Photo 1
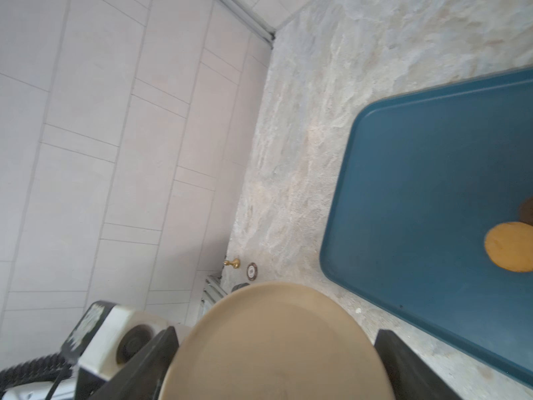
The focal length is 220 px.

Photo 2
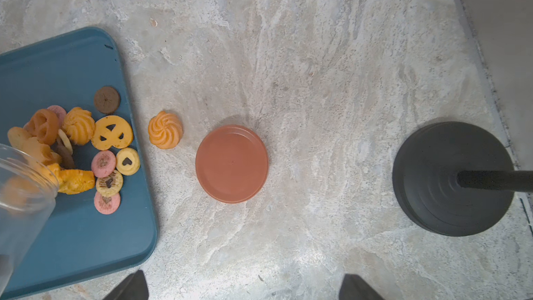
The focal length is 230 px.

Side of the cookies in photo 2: left.
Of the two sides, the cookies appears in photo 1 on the right.
